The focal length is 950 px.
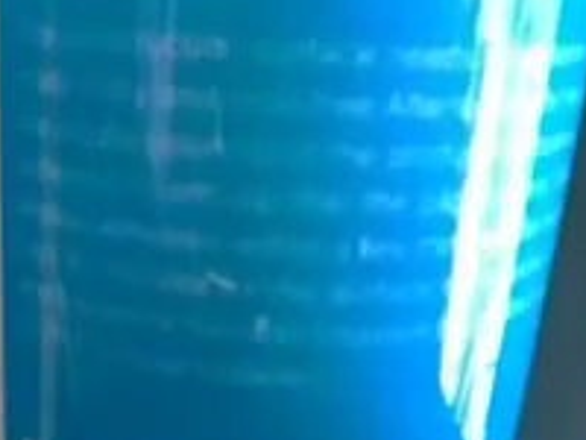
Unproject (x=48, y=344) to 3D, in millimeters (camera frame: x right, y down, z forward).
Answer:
(-17, 9, 65)

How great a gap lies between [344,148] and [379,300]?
11 mm

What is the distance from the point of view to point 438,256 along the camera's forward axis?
6.4 cm

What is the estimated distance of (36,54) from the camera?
61 mm

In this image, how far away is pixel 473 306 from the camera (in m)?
0.068

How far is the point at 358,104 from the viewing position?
6.0cm

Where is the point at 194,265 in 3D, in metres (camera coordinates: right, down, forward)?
(-0.006, 0.003, 0.061)

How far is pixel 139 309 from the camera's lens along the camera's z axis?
62 mm

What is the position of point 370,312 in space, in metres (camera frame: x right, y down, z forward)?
(0.005, 0.006, 0.063)

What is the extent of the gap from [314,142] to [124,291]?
0.016 m

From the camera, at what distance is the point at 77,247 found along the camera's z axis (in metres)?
0.062

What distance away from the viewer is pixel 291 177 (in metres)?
0.060

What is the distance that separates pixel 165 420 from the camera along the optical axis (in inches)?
2.50

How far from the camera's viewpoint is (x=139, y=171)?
6.0cm
